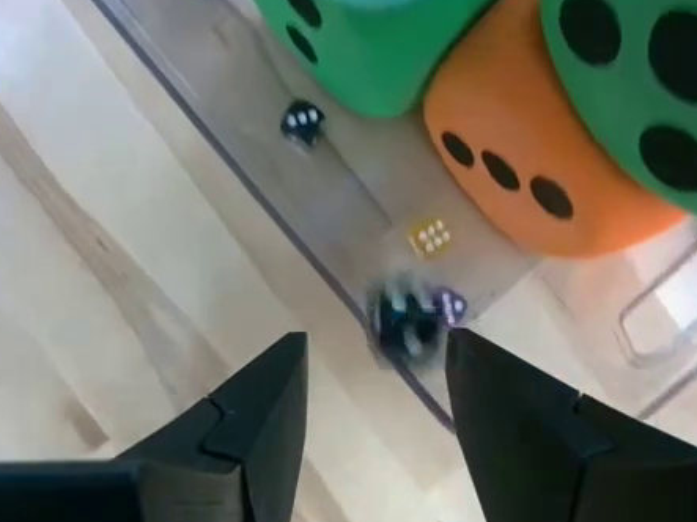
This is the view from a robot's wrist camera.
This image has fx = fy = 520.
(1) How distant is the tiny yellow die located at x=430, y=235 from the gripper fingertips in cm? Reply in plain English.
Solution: About 11.5 cm.
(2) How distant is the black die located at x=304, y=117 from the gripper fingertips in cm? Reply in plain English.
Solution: About 12.8 cm.
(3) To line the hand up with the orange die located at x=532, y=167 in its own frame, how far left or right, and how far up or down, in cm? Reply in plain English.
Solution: Move 4.9 cm to the right and 3.1 cm up.
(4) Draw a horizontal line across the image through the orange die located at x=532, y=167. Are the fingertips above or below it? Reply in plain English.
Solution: The fingertips appear below the orange die located at x=532, y=167 in the image.
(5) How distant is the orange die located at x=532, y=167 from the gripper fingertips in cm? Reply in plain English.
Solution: About 8.5 cm.
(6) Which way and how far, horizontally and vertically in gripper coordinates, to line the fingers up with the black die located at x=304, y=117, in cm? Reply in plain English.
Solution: To center the black die located at x=304, y=117 on the tool axis, the gripper moves 2.4 cm to the left and 4.2 cm up.
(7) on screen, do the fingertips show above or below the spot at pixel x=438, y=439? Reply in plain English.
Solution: The fingertips appear above the spot at pixel x=438, y=439 in the image.
